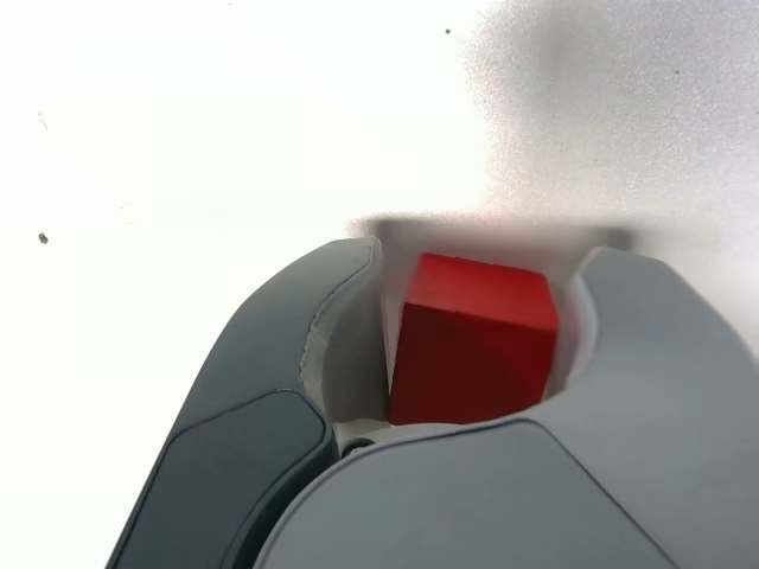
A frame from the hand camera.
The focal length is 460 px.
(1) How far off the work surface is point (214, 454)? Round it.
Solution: 0.10 m.
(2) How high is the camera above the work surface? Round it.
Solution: 0.14 m.
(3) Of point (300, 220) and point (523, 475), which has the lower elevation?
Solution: Point (300, 220).
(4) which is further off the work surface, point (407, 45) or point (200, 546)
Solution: Point (200, 546).
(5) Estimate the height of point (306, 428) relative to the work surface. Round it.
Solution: 0.09 m.
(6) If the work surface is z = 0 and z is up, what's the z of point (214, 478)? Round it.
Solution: 0.10 m.
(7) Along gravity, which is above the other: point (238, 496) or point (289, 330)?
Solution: Point (238, 496).
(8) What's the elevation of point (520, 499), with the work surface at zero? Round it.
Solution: 0.10 m.
